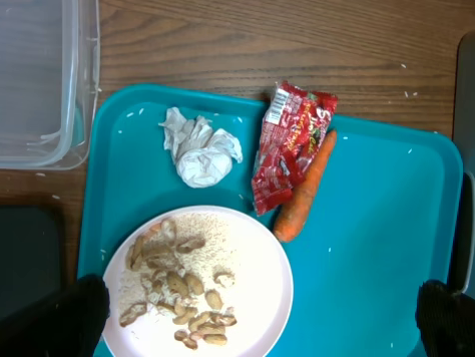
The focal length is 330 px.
How far is the white tissue located at [203, 149] in front of your fingers, counting only the gripper's forward direction, in cm? Return JSON.
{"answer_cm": 20.7}
From the camera, how far is the white bowl located at [134, 340], in cm? Return JSON.
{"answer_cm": 31.5}
vertical gripper-frame offset to the white bowl located at [134, 340], in cm? Return JSON. Count down as positive.
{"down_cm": 20.9}
What is the separation between the fingertips and the red crinkled snack wrapper located at [299, 114], in cm? Return JSON.
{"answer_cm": 24.4}
Is the white tissue located at [203, 149] sitting left or right of the fingertips? Return JSON.
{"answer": "left"}
Which way, and how far, should the hand shift sideways to be centered on the white bowl located at [134, 340], in cm? Return JSON. Count right as positive.
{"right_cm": -12.4}
